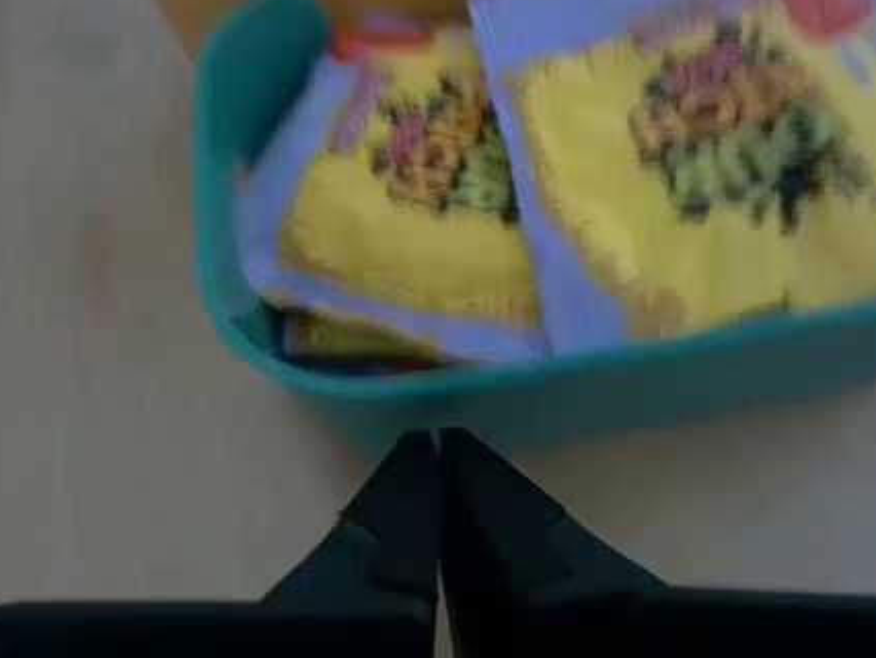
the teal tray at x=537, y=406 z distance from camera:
0.113 m
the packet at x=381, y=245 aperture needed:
0.051 m
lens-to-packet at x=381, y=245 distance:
0.120 m
